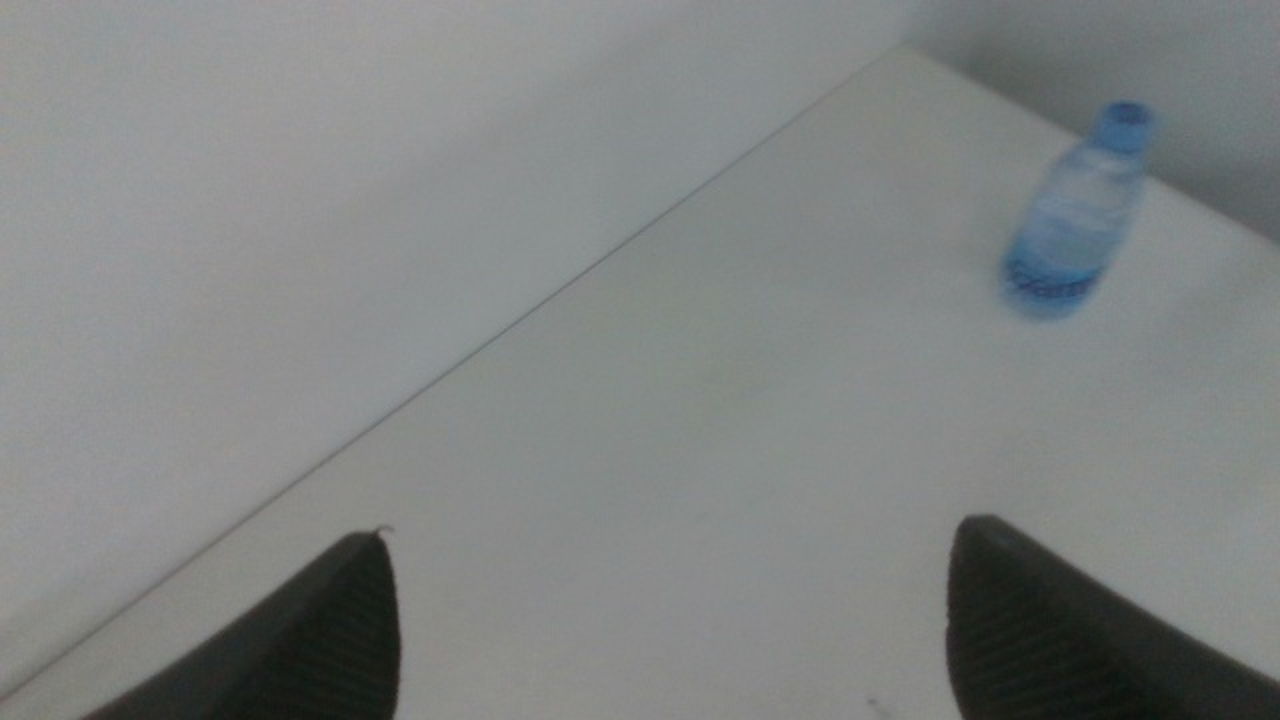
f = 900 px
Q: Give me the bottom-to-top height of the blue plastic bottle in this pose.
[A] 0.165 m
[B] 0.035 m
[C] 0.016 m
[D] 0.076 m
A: A
